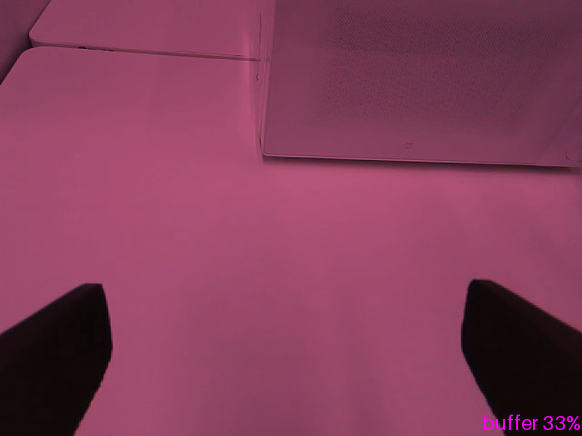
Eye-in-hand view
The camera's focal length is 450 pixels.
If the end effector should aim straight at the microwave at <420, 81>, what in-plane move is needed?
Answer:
Right 13.8 centimetres, then up 2.1 centimetres.
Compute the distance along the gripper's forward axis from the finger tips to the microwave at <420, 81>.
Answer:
36.7 centimetres.
